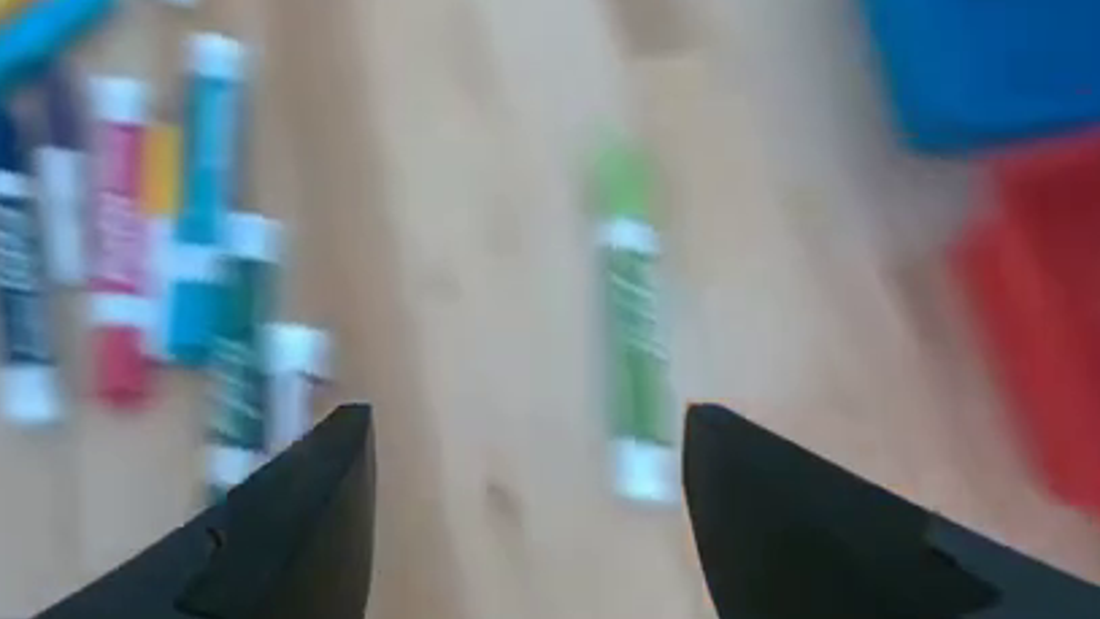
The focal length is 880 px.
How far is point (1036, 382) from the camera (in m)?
0.263
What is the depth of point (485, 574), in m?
0.288
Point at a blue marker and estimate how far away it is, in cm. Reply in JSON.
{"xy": [14, 52], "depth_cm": 32.9}
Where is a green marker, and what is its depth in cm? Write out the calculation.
Position in the image: (639, 371)
Edges: (620, 141), (649, 502)
Size in pixels = √((649 − 620)² + (502 − 141)²) = 362 px
Real size ≈ 12.8 cm
Depth = focal length × real size ÷ size in pixels = 880 × 12.8 ÷ 362 = 31.1 cm
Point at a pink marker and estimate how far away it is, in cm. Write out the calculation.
Position in the image: (114, 93)
Edges: (117, 79), (120, 406)
Size in pixels = √((120 − 117)² + (406 − 79)²) = 327 px
Real size ≈ 11.9 cm
Depth = focal length × real size ÷ size in pixels = 880 × 11.9 ÷ 327 = 32.0 cm
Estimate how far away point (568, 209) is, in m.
0.316
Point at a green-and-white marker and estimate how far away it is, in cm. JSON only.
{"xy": [255, 233], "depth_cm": 30.4}
